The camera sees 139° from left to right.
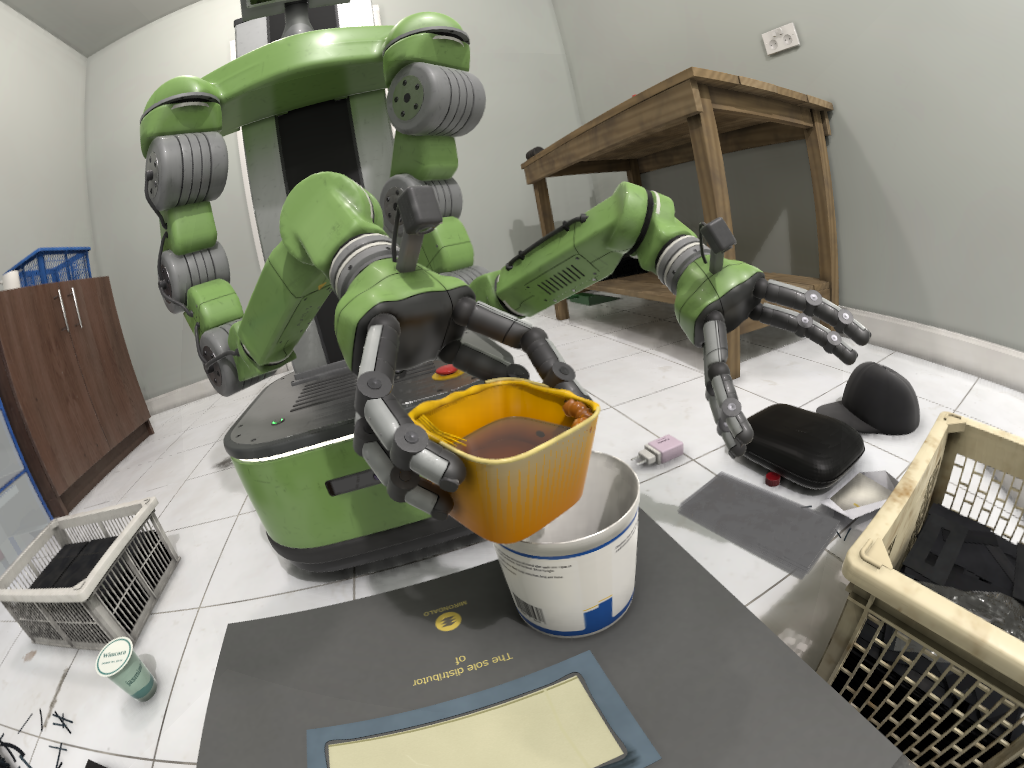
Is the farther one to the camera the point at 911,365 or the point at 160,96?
the point at 911,365

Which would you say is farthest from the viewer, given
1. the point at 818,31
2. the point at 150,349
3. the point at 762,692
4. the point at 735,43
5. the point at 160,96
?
the point at 150,349

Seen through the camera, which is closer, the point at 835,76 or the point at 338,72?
the point at 338,72

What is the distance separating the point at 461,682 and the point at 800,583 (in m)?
0.411

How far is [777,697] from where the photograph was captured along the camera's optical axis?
176mm

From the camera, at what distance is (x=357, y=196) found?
29.7 cm

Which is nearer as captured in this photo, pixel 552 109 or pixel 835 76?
pixel 835 76

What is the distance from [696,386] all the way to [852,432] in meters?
0.464

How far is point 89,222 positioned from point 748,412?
3253mm

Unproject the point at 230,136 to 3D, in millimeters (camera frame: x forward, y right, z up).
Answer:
(1672, -1548, 1361)

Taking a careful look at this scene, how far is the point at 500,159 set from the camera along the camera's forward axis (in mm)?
2172

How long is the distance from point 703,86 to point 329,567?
1.200 meters

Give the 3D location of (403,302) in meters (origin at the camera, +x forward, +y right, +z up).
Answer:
(0.239, -0.064, 0.048)

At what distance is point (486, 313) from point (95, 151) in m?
3.039

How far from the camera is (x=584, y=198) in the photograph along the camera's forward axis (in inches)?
93.68

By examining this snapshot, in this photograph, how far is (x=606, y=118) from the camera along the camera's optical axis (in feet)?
3.432

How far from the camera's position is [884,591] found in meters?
0.162

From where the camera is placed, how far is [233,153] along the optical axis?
1710 millimetres

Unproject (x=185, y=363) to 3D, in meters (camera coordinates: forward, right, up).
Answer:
(1.929, -1.890, 0.119)

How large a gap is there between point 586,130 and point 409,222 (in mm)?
1227

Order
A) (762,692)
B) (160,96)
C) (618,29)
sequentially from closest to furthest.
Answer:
1. (762,692)
2. (160,96)
3. (618,29)

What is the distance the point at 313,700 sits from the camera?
0.232m

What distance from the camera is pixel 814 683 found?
17.3 centimetres
